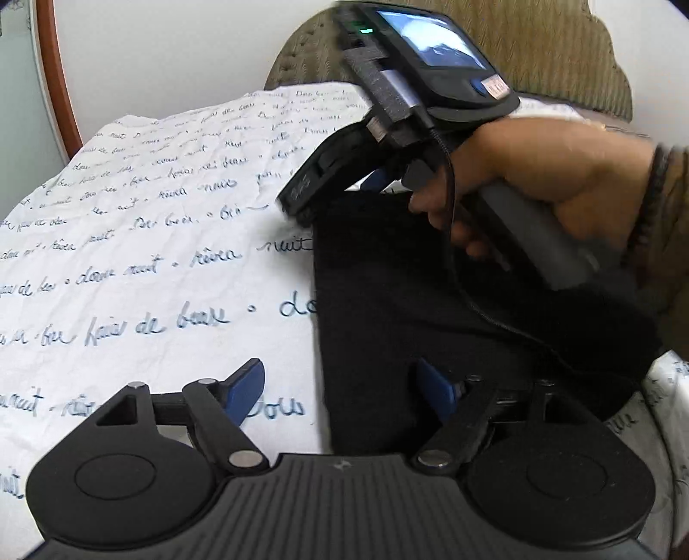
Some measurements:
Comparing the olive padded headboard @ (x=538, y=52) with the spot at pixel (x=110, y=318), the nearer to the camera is the spot at pixel (x=110, y=318).
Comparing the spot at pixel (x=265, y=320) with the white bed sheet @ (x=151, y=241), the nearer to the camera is the spot at pixel (x=265, y=320).
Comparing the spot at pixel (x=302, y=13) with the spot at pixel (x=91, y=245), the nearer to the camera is the spot at pixel (x=91, y=245).
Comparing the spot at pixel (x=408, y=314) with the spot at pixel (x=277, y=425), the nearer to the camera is the spot at pixel (x=277, y=425).
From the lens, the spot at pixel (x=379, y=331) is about 17cm away.
